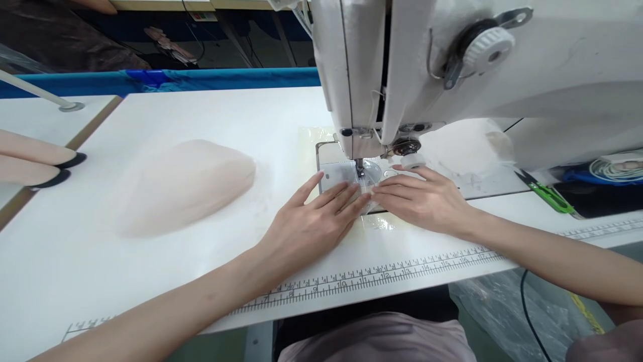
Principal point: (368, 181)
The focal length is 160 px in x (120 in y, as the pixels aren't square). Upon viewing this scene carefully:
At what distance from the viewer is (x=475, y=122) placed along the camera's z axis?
32.0 centimetres

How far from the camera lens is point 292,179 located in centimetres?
25.3

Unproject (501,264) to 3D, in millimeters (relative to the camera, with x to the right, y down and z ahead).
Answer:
(169, 140, 204)

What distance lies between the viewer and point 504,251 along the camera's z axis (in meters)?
0.184

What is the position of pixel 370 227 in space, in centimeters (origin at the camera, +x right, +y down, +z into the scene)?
(0.2, 8.3, 22.0)

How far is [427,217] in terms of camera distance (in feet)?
0.534

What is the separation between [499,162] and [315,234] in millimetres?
338

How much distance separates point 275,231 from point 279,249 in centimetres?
2.2

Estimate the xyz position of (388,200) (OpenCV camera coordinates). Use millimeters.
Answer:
(23, 30, 190)

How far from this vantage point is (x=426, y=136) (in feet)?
0.979

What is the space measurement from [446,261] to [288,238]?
191 mm

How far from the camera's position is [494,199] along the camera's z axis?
10.11 inches

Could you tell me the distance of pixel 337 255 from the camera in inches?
7.87

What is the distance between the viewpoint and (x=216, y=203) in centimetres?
20.9

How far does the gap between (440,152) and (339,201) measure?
21.1 cm

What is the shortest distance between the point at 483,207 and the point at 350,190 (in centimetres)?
20.9

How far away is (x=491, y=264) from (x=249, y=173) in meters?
0.373

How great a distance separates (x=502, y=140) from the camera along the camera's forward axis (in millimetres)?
286
